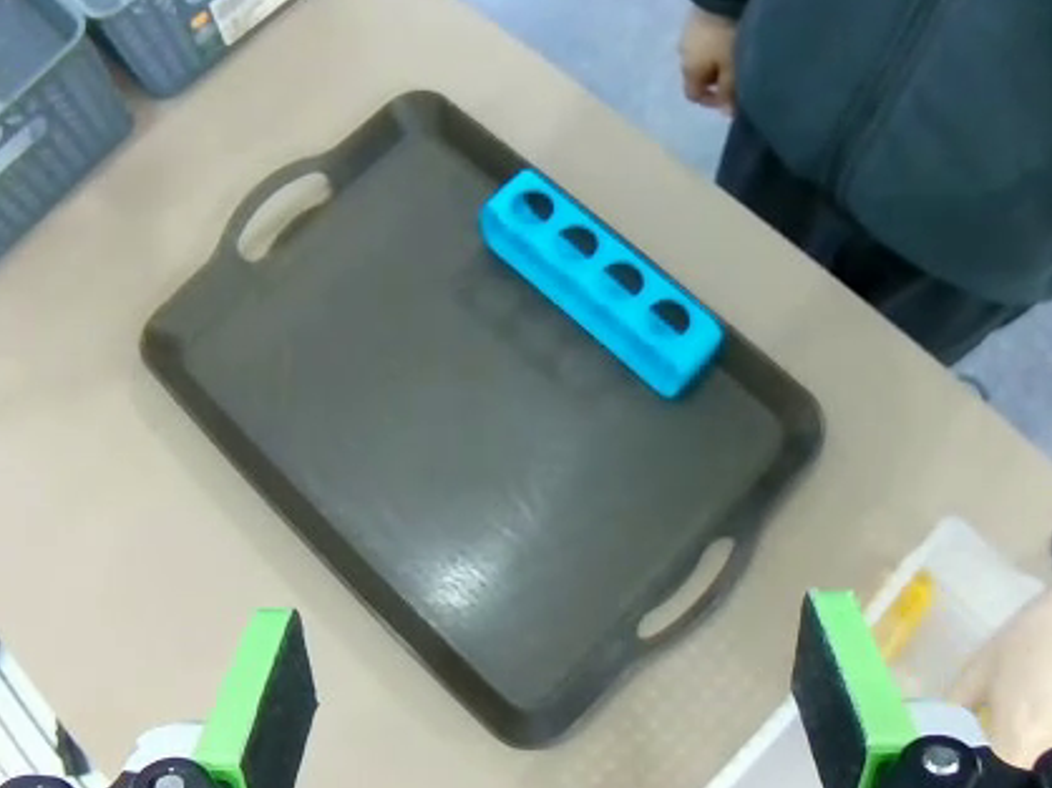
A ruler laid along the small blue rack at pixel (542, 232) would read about 17.4 centimetres.
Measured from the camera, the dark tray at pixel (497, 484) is 57.8 centimetres away.
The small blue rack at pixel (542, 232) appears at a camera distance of 57.2 centimetres.
